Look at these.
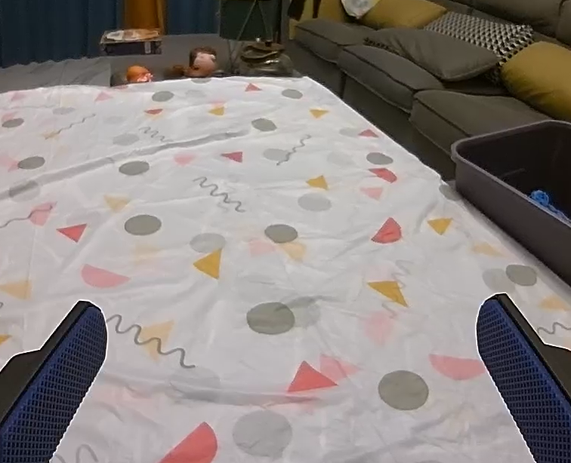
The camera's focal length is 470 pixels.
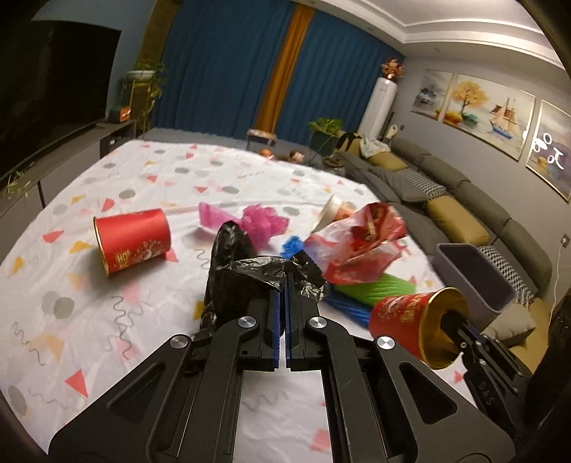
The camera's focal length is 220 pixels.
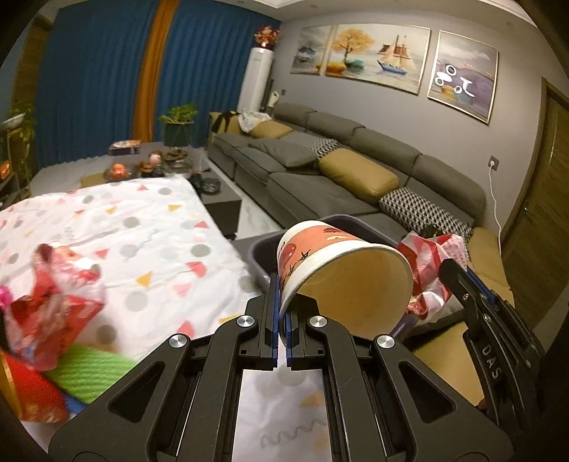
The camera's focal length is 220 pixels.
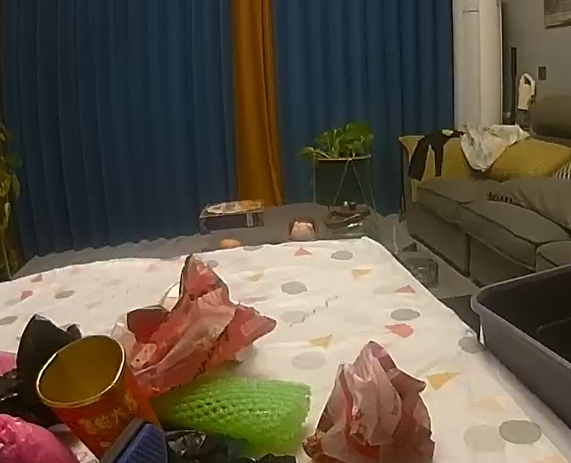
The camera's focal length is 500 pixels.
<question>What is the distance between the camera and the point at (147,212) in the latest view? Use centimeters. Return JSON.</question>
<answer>{"value_cm": 344.8}</answer>
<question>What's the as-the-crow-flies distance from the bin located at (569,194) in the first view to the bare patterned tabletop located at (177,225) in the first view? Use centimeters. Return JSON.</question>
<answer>{"value_cm": 50.8}</answer>
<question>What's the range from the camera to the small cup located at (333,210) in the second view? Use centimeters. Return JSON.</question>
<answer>{"value_cm": 32.8}</answer>
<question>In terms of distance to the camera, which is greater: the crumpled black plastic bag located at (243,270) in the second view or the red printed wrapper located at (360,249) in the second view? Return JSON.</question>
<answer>{"value": "red printed wrapper"}</answer>
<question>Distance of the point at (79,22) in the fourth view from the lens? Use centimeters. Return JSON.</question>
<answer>{"value_cm": 309.5}</answer>
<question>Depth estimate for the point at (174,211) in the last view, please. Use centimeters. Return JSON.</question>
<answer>{"value_cm": 347.1}</answer>
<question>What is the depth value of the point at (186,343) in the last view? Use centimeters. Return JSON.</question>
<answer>{"value_cm": 35.1}</answer>
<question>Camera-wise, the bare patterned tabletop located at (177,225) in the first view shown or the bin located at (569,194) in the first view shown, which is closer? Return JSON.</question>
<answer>{"value": "bare patterned tabletop"}</answer>
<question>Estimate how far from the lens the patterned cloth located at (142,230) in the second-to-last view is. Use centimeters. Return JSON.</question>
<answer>{"value_cm": 32.3}</answer>
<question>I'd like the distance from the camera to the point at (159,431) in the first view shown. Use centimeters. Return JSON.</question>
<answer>{"value_cm": 22.9}</answer>
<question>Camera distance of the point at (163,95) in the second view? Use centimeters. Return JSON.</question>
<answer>{"value_cm": 237.9}</answer>
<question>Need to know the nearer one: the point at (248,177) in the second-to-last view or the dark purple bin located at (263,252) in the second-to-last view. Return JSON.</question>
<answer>{"value": "dark purple bin located at (263,252) in the second-to-last view"}</answer>
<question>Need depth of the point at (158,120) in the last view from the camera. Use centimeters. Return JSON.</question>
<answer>{"value_cm": 332.0}</answer>
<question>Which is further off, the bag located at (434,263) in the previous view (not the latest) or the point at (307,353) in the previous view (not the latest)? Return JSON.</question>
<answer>{"value": "bag located at (434,263) in the previous view (not the latest)"}</answer>
